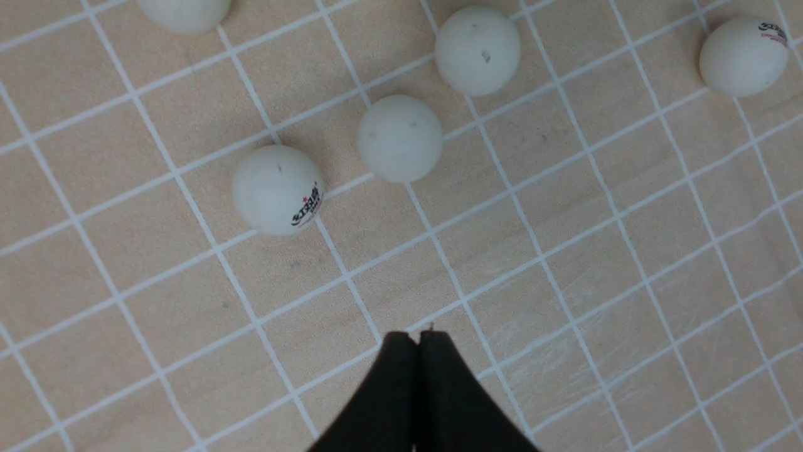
I'm wondering whether the table tennis ball at 277,184 is less wide than 2.5 centimeters. -> No.
What depth would a depth sensor at the camera report for the table tennis ball at 277,184? -> 23.3 centimeters or so.
